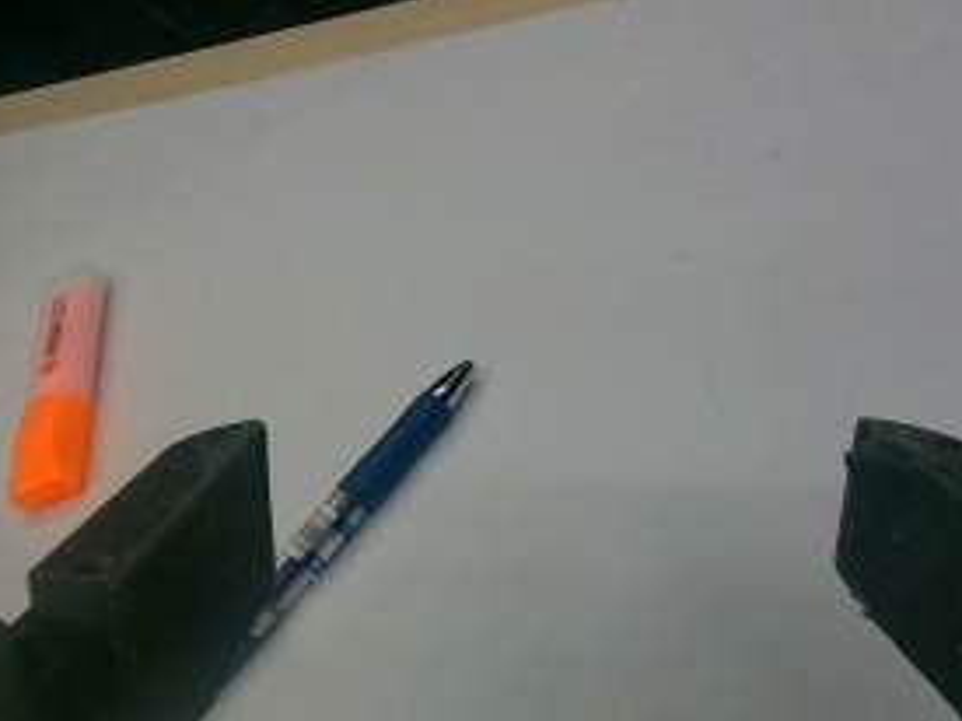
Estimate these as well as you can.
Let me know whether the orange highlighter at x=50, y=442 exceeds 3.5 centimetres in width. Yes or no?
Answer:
No
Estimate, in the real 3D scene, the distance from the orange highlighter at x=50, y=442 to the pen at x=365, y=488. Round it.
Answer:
Around 13 centimetres.
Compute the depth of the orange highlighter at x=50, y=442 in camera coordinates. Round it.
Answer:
Depth: 26 centimetres.
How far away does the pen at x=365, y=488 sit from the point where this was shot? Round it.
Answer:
Around 21 centimetres.
